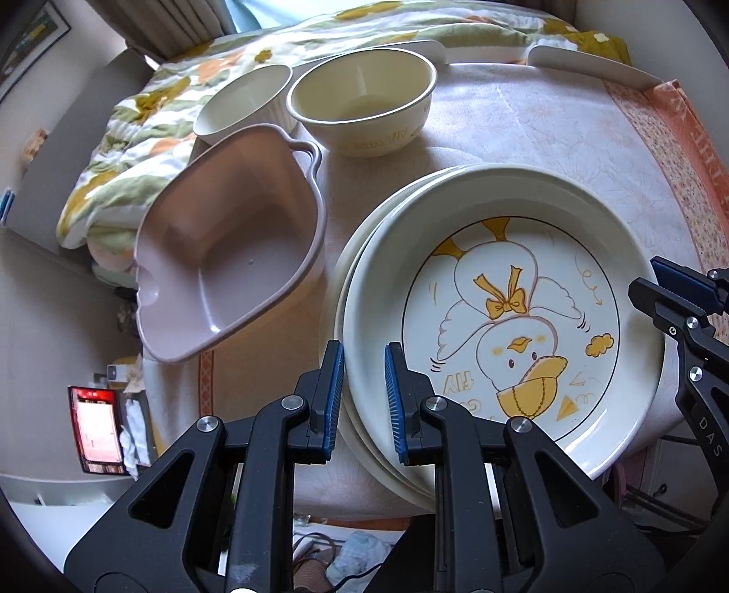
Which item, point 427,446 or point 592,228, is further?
point 592,228

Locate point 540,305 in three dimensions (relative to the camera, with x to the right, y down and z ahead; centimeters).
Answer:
(9.8, 1.4, 13.5)

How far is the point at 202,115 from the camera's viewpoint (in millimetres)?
226

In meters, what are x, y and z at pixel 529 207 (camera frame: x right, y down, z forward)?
(0.099, -0.044, 0.145)

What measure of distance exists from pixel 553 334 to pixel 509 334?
1.08 inches

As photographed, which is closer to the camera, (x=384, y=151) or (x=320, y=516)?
(x=320, y=516)

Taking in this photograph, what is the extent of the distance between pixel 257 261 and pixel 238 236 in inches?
1.38

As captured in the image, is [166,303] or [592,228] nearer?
[592,228]

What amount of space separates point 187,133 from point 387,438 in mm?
915

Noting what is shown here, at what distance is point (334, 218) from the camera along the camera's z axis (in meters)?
0.210

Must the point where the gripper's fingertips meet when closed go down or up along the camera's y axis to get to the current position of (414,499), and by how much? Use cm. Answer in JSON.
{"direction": "down", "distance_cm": 5.7}

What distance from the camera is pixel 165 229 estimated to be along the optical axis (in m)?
0.190

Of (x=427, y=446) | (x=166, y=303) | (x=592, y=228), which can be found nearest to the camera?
(x=427, y=446)

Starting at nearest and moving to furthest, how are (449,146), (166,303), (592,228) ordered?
1. (592,228)
2. (166,303)
3. (449,146)

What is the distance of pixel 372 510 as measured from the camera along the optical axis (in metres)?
0.134

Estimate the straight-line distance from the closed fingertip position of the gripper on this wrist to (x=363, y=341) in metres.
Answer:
0.006

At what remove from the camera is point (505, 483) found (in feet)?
0.186

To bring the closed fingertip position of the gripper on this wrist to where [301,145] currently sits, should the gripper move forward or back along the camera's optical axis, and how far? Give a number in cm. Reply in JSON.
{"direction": "forward", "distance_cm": 2.7}

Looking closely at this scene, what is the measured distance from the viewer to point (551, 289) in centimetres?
13.5

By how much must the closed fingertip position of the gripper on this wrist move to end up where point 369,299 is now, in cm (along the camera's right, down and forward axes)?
(0.3, -2.6, 0.5)

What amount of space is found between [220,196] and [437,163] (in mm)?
181

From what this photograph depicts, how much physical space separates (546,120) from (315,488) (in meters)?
0.367

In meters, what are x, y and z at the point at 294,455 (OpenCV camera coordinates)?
(-0.020, 0.049, 0.066)

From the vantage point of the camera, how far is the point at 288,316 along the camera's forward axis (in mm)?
188

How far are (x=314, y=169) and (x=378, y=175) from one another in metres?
0.078

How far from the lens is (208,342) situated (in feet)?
0.407

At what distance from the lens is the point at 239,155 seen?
0.188m
